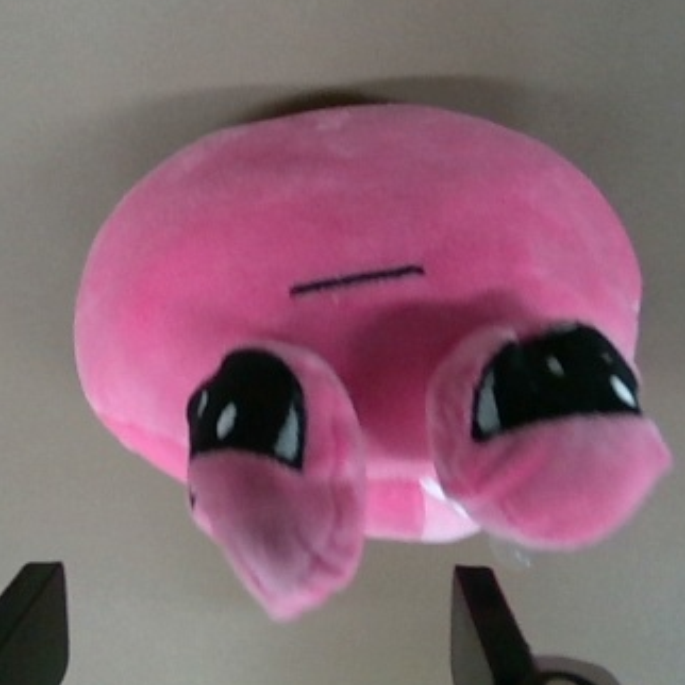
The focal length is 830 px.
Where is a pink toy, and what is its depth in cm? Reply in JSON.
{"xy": [356, 318], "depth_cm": 21.1}
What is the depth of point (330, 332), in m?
0.21
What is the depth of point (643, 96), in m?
0.32
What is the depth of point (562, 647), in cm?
48.8
